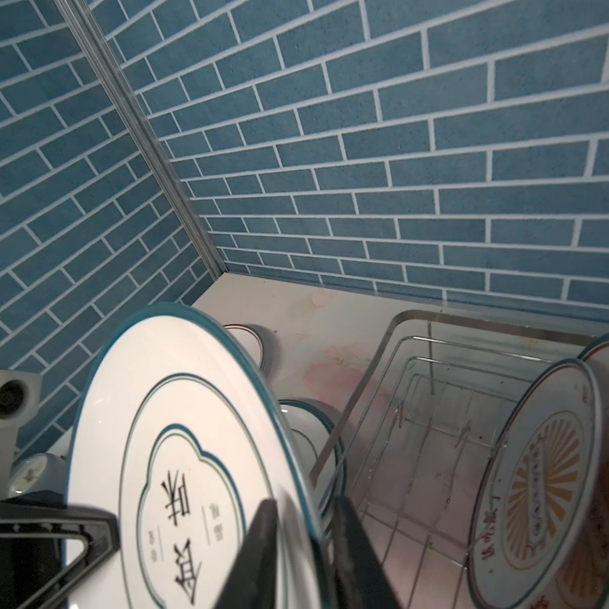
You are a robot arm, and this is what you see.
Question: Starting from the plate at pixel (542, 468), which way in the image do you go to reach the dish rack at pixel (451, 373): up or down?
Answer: up

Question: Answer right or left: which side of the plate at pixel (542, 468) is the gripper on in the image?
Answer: left

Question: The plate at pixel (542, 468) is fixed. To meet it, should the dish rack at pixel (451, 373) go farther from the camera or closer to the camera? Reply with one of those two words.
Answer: closer

